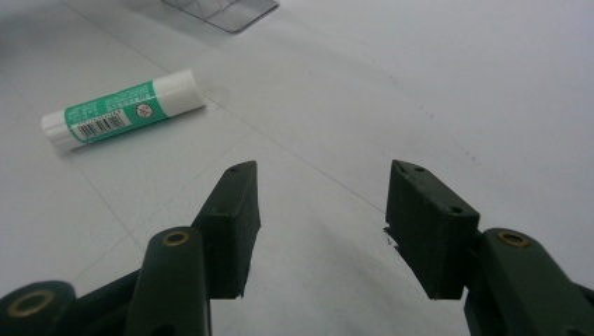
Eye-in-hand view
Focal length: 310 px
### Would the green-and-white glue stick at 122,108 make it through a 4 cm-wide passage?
yes

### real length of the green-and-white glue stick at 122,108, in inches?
Roughly 3.7 in at its longest.

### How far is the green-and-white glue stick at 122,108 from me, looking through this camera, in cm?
Looks like 18.7 cm.

